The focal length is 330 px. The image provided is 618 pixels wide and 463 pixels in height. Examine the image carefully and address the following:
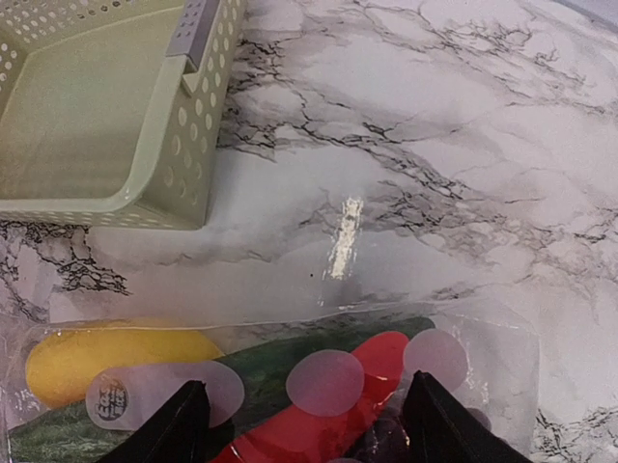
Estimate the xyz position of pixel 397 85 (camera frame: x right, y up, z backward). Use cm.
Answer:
(6.0, 9.0, -19.0)

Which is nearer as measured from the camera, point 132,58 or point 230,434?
point 230,434

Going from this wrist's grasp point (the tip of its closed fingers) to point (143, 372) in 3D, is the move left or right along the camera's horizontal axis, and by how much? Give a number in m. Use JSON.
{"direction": "left", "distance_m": 0.065}

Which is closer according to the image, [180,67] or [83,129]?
[180,67]

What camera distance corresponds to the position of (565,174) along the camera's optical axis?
166mm

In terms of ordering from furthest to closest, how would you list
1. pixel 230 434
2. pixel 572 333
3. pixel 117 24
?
pixel 117 24
pixel 572 333
pixel 230 434

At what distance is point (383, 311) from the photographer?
0.166 metres

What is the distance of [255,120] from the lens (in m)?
0.196

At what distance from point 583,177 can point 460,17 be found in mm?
146

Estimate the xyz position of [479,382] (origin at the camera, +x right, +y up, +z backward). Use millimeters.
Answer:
(97, -84, -151)

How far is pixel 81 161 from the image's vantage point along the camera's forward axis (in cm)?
20.5

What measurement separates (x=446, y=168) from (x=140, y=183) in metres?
0.157

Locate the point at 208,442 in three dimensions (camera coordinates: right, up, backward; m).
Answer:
(-0.029, -0.066, -0.086)

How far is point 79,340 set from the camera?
0.127 m

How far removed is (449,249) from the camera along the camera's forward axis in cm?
16.8

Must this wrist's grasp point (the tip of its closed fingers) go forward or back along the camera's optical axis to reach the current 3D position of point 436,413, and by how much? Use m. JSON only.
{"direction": "back", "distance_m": 0.022}

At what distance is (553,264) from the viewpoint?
0.516ft

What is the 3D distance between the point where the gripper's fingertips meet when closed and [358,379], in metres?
0.018

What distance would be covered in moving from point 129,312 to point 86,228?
0.069 m

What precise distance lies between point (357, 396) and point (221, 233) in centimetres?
11.9

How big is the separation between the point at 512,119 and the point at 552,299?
115 millimetres

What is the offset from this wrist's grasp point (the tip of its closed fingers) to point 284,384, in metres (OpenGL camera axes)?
(-0.008, 0.000, -0.007)

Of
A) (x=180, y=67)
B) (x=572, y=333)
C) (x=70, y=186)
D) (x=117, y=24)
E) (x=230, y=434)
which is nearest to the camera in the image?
(x=230, y=434)

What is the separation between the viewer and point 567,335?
0.148 meters

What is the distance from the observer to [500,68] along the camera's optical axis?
0.185m

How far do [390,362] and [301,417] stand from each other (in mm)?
35

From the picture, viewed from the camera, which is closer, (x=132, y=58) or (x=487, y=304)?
(x=487, y=304)
